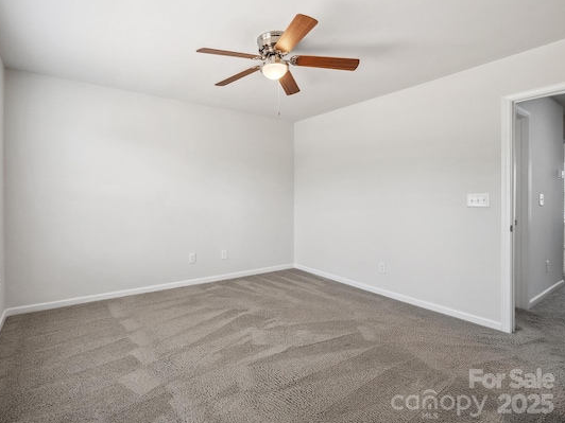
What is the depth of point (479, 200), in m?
2.819
